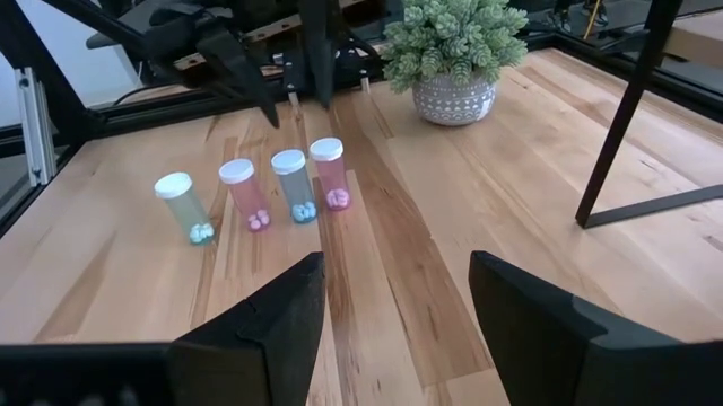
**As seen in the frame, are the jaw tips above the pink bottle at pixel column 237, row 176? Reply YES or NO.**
NO

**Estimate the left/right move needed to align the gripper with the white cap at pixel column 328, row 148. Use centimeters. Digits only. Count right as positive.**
-4.4

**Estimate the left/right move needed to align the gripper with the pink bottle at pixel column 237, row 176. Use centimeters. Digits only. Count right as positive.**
-11.4

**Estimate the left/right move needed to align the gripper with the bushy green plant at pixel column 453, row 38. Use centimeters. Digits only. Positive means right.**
+6.8

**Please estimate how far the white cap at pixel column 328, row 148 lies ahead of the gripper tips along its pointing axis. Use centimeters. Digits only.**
19.9

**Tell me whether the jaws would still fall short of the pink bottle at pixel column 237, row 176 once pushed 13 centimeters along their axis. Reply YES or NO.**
YES

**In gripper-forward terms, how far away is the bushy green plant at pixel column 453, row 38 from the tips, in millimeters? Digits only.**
279

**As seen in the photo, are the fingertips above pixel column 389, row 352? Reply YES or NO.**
YES

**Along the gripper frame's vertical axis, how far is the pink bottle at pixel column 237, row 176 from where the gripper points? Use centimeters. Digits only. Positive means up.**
-2.5

